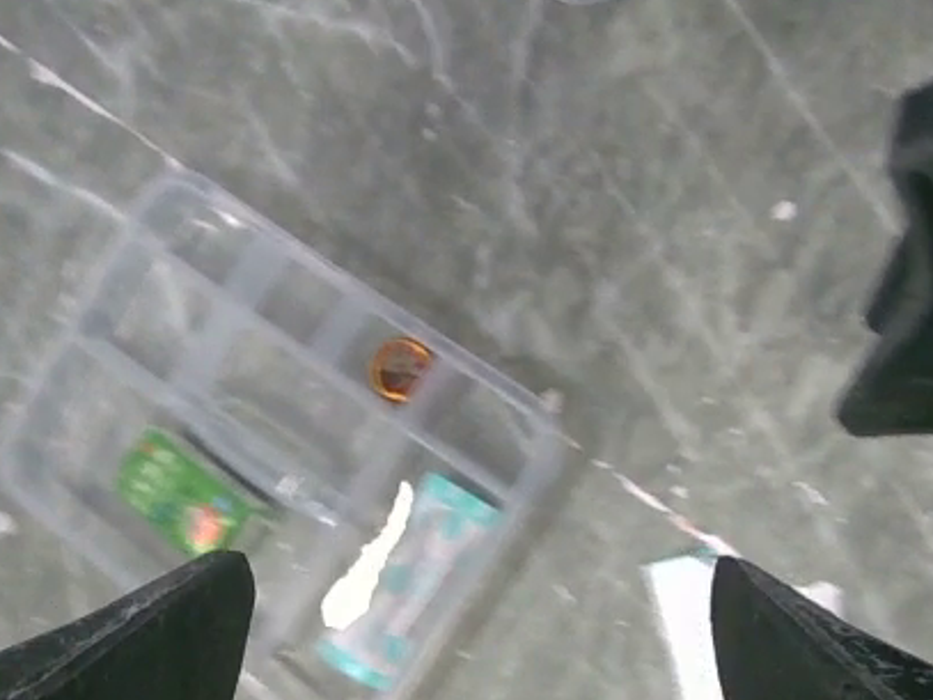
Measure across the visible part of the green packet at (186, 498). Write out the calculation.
Actual size ≈ 3.5 cm
Edges: (160, 533), (214, 464)
Size in the image = sqrt((214 - 160)^2 + (533 - 464)^2) = 88 px
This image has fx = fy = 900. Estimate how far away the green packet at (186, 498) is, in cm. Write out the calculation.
Distance from the camera = focal length * actual size / size in the image = 900 * 3.5 / 88 = 35.8 cm
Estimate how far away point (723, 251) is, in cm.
33.9
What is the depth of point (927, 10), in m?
0.325
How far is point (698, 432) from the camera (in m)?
0.338
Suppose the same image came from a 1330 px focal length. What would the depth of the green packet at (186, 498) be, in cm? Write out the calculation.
Distance from the camera = focal length * actual size / size in the image = 1330 * 3.5 / 88 = 52.9 cm
